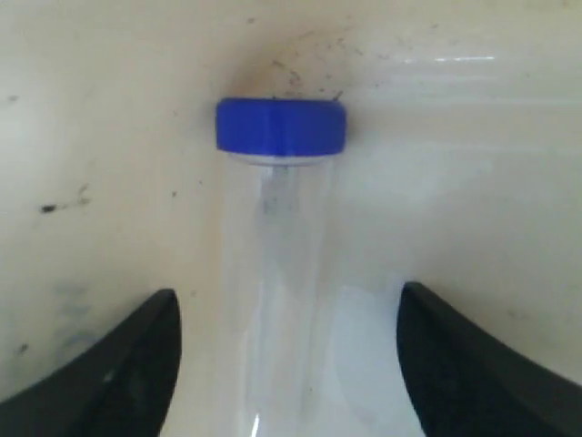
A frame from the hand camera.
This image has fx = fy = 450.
Prompt: What's the actual width across the blue cap?
Response: roughly 12 mm

Prompt: What's the depth of the blue cap in this frame?
Response: roughly 96 mm

Prompt: Measure the blue cap for me, longest side.
Response: roughly 31 mm

